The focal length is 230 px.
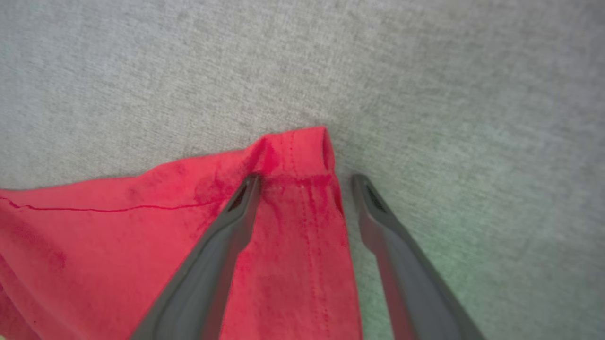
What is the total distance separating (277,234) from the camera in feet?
0.336

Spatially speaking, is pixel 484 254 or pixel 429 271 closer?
pixel 429 271

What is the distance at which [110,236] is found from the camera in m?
0.120

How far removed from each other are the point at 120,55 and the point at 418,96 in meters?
0.126

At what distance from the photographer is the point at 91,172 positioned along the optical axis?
116mm

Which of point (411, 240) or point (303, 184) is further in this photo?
point (303, 184)

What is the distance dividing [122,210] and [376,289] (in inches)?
5.08

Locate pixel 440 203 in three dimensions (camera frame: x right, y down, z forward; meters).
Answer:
(0.051, 0.014, 0.084)

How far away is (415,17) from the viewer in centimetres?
7.6

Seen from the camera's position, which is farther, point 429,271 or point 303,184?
point 303,184

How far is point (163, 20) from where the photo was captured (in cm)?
9.3

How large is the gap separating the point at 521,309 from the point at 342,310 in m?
0.071

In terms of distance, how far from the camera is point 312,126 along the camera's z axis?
88mm

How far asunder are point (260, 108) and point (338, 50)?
0.118 feet

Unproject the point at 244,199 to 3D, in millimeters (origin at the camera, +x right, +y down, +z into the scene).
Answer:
(-22, 12, 88)

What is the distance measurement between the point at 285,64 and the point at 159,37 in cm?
5.6

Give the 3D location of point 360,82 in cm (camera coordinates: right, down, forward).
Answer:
(2.1, -3.0, 8.2)

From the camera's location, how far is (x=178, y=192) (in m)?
0.108

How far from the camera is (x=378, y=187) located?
8.7 cm

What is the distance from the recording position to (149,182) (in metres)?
0.109

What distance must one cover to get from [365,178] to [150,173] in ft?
0.317
